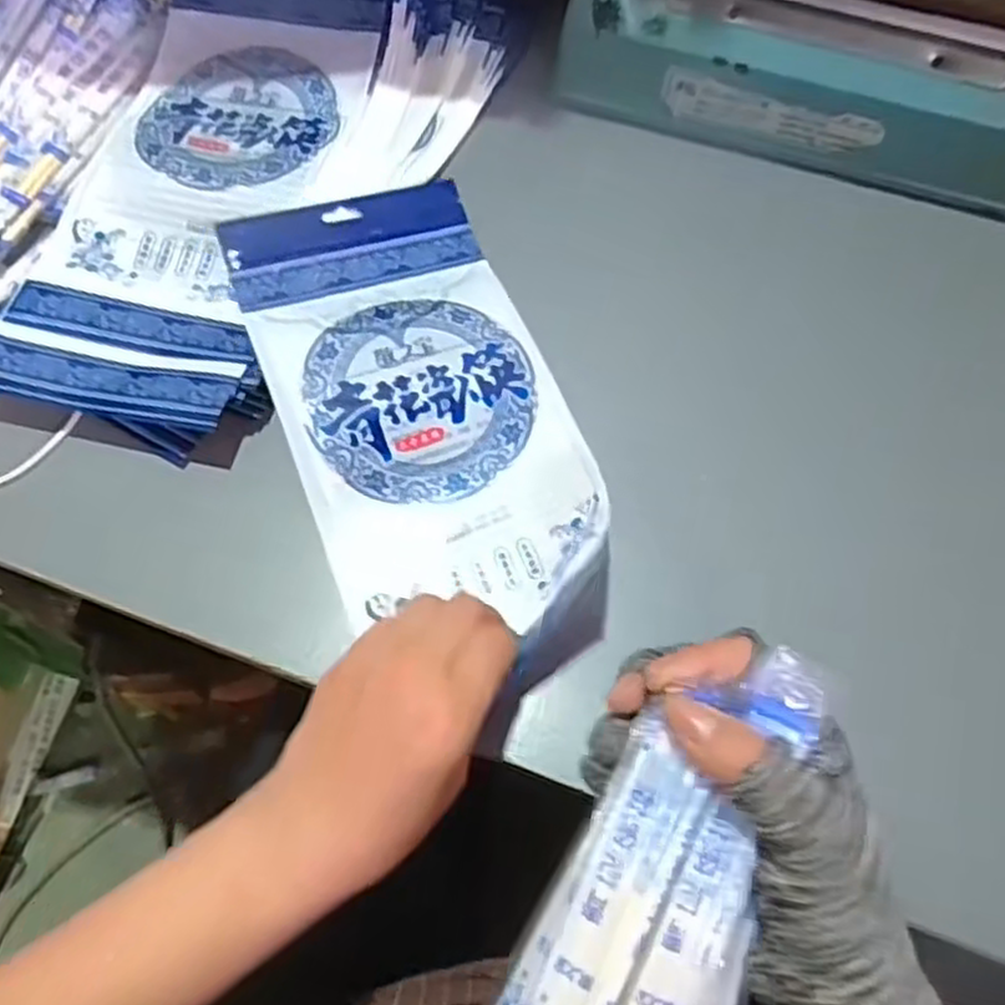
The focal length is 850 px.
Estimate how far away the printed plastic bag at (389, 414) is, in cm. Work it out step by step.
Edge pixels: (366, 195), (527, 647)
True size ≈ 26.5 cm
Size in the image = √((527 − 366)² + (647 − 195)²) = 480 px
Distance from the camera = focal length × true size / size in the image = 850 × 26.5 / 480 = 46.9 cm
